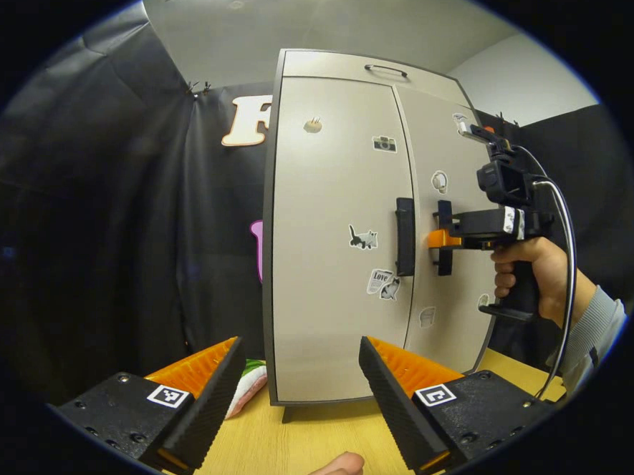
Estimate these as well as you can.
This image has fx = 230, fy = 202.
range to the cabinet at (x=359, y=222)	0.37 m
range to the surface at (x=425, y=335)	0.38 m
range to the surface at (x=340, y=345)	0.36 m
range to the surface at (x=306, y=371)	0.36 m
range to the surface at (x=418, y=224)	0.38 m
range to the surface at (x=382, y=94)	0.39 m
